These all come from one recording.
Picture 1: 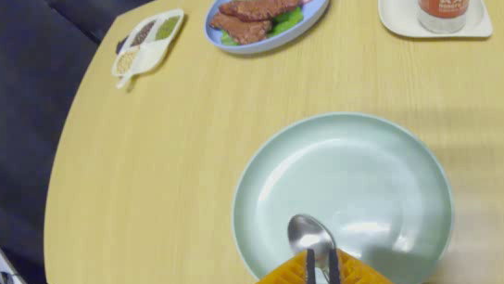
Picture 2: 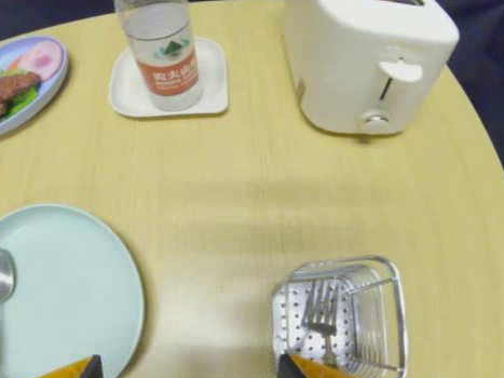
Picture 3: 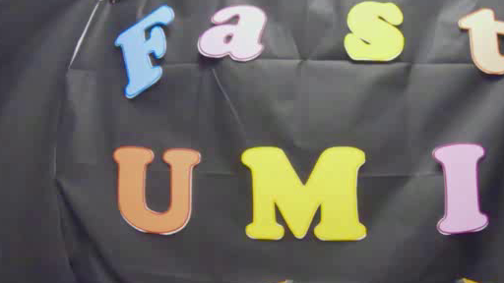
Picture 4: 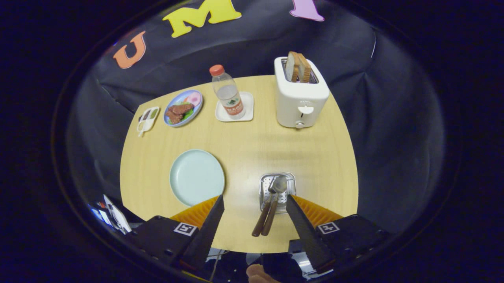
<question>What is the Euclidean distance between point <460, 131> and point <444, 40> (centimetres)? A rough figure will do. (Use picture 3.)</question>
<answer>Approximately 36 cm.</answer>
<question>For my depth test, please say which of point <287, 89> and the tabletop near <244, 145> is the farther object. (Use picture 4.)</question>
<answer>It's the tabletop near <244, 145>.</answer>
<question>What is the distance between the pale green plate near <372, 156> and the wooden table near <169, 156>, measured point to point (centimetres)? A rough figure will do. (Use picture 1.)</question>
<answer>Straight line: 27 cm.</answer>
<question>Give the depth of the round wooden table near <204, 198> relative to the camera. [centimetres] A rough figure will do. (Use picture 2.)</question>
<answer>34 cm.</answer>
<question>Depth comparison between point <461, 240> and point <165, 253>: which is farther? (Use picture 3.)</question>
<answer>Point <165, 253> is deeper.</answer>
